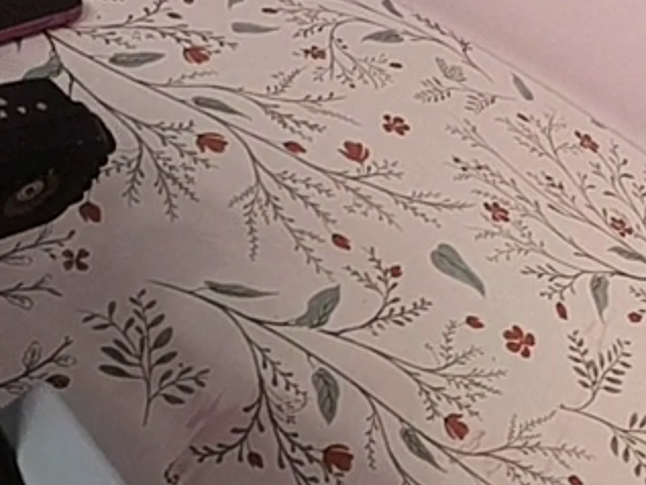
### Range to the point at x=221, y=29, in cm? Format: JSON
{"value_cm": 40.0}

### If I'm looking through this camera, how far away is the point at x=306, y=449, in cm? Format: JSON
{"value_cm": 24.0}

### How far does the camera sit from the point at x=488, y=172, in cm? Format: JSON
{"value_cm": 38.0}

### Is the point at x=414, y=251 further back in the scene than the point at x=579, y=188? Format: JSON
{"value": false}

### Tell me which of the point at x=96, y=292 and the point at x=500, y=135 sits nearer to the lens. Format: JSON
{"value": "point at x=96, y=292"}

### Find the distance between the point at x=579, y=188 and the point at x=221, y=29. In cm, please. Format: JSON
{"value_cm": 23.3}

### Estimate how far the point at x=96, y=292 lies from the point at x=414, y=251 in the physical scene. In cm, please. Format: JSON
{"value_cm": 14.5}

